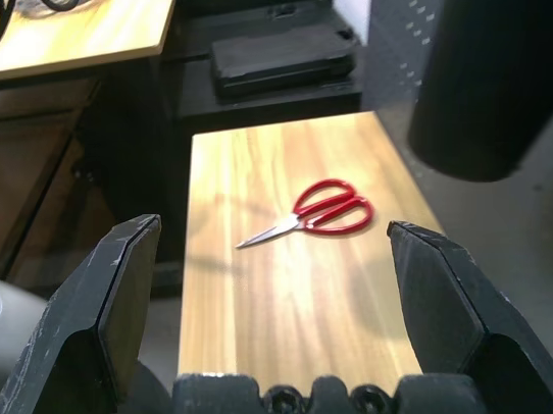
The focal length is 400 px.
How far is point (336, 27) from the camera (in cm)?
117.6
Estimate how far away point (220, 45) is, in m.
1.05
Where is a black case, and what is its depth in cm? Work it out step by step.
Position in the image: (301, 56)
Edges: (212, 71), (353, 48)
Size in the image = sqrt((353 - 212)^2 + (71 - 48)^2) = 143 px
Actual size: about 33.1 cm
Distance from the camera = focal length * actual size / size in the image = 400 * 33.1 / 143 = 92.6 cm
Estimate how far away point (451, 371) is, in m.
0.09
